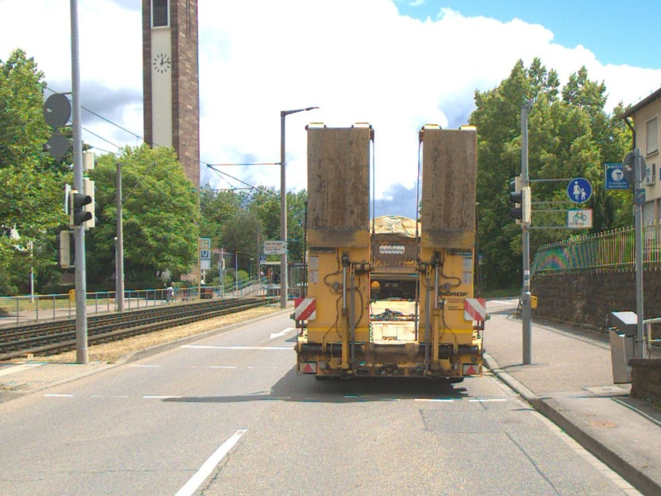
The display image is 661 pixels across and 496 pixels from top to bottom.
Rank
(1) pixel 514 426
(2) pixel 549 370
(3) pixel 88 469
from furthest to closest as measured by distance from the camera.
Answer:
(2) pixel 549 370 → (1) pixel 514 426 → (3) pixel 88 469

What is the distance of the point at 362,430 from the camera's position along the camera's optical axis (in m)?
9.41

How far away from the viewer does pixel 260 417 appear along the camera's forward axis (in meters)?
10.3

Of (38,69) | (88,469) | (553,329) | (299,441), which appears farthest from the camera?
(38,69)

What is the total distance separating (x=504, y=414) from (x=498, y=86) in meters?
55.9

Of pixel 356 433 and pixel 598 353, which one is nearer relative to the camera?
pixel 356 433

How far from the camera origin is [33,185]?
130 ft

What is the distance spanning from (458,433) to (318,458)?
1.86 metres

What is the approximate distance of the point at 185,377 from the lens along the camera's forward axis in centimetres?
1473

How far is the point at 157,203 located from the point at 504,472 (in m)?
68.7

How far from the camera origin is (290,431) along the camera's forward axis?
9302mm

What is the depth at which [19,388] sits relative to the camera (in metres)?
12.9

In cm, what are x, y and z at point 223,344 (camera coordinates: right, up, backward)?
(-252, -216, -2184)

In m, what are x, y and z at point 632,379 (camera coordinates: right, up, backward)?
(3.80, -1.58, -11.33)

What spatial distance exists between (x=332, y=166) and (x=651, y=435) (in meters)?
5.39

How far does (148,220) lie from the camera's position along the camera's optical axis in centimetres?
7057

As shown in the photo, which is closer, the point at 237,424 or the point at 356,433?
the point at 356,433

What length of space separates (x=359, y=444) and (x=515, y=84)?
57770mm

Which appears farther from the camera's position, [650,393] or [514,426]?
[650,393]

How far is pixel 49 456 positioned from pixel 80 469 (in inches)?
27.4

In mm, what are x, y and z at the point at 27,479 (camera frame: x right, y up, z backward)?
(-2346, -1714, -7243)

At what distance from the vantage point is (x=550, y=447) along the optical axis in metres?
8.36

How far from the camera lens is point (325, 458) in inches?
311
